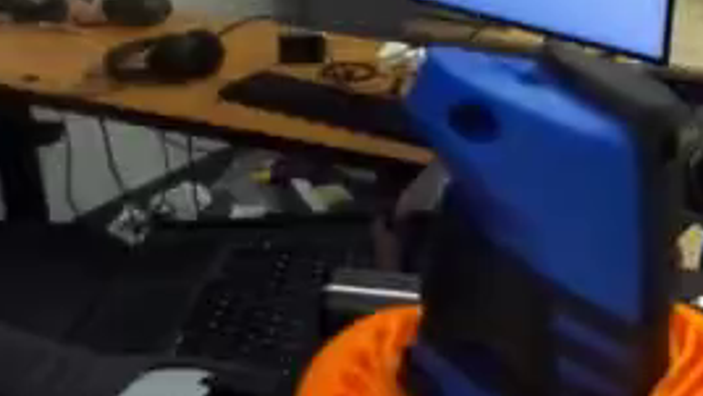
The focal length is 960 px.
farther from lens, point (266, 93) or point (213, 323):
Point (266, 93)
point (121, 195) camera range:
3.00 m
sensor-to-point (394, 229) distance:
1.00 m
3D distance between point (358, 142) and point (310, 137):
0.08 m
